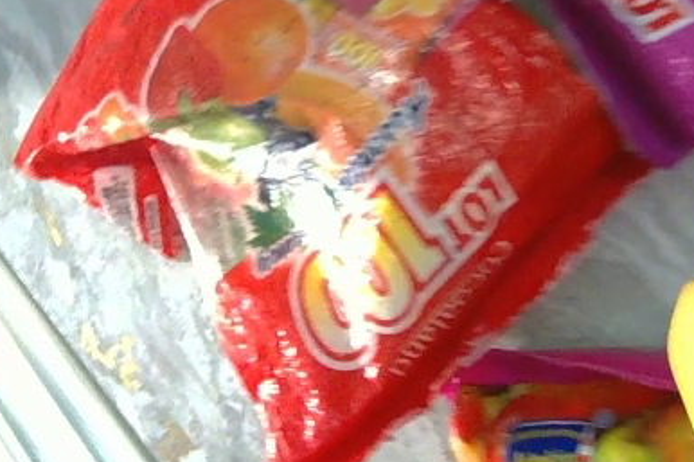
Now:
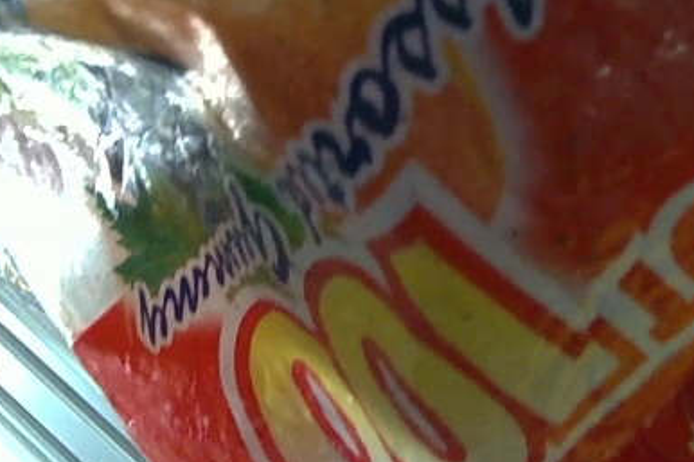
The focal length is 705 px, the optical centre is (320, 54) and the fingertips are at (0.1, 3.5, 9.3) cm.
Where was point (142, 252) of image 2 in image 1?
[263, 234]
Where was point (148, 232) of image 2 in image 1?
[268, 225]
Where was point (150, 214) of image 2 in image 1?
[271, 216]
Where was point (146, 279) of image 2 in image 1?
[263, 245]
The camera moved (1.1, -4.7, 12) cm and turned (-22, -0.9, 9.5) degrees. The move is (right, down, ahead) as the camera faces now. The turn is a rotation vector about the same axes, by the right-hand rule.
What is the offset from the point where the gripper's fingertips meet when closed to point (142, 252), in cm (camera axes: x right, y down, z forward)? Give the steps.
Match in image 1: (263, 234)
Lens distortion: small
With the camera's turn undone = (263, 234) rotated by (22, 0.9, -9.5) degrees = (283, -34)
Disparity in y = -34 − 252 = -286 px
Pixels from centre = -34 − 54 = -88 px
Depth = (focal length × move down − pixels from centre × move ahead) / disparity = (705 × (-4.7) − (-88) × 12) / (-286) = (-3313.5 − (-1056)) / (-286) = -2257.5 / (-286) = 7.9 cm
Right of the camera = (x − centre x) × depth / focal length = (142 − 320) × 7.9 / 705 = -2.0 cm
Down from the camera = (y − centre y) × depth / focal length = (252 − 54) × 7.9 / 705 = 2.2 cm
Offset = (right, down, depth) − fingertips = (-2.0, 2.2, 7.9) − (0.1, 3.5, 9.3) = (-2.1, -1.3, -1.4) cm
Would closing now pinch that exact spot? no
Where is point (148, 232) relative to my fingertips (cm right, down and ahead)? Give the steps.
Match in image 1: (268, 225)
Lens distortion: small
With the camera's turn undone = (268, 225) rotated by (22, 0.9, -9.5) degrees = (286, -43)
Disparity in y = -43 − 232 = -275 px
Pixels from centre = -43 − 54 = -97 px
Depth = (focal length × move down − pixels from centre × move ahead) / disparity = (705 × (-4.7) − (-97) × 12) / (-275) = (-3313.5 − (-1164)) / (-275) = -2149.5 / (-275) = 7.8 cm
Right of the camera = (x − centre x) × depth / focal length = (148 − 320) × 7.8 / 705 = -1.9 cm
Down from the camera = (y − centre y) × depth / focal length = (232 − 54) × 7.8 / 705 = 2.0 cm
Offset = (right, down, depth) − fingertips = (-1.9, 2.0, 7.8) − (0.1, 3.5, 9.3) = (-2.0, -1.5, -1.5) cm
Would closing now pinch that exact spot? no
